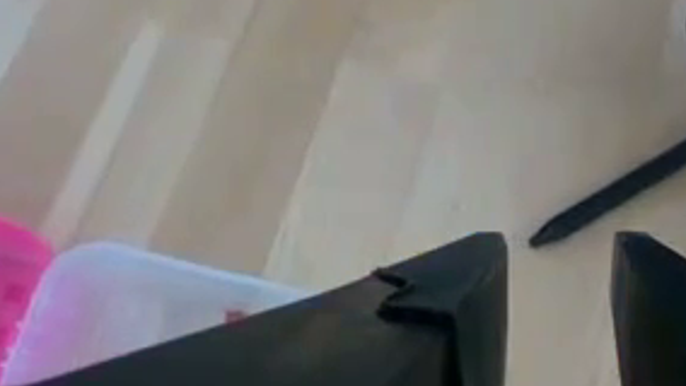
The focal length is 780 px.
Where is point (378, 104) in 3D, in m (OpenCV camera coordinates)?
(0.016, -0.039, 0.345)

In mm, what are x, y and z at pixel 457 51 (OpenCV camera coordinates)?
(52, -64, 348)

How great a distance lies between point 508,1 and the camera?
1.161 feet

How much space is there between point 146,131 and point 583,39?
19.8 centimetres

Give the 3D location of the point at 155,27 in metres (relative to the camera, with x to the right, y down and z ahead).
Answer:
(-0.083, -0.076, 0.367)

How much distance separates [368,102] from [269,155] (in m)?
0.05

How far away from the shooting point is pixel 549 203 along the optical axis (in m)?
0.32

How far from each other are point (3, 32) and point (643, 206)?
0.29 metres

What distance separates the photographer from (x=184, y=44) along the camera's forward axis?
1.189 ft

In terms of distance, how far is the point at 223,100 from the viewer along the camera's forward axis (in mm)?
352

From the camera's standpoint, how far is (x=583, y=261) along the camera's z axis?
0.31 metres

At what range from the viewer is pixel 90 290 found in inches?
11.92

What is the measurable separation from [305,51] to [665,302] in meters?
0.29

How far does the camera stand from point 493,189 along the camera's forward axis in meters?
0.33

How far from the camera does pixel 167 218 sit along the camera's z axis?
338 millimetres

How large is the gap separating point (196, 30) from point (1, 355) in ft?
0.51

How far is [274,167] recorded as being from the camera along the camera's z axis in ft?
1.12
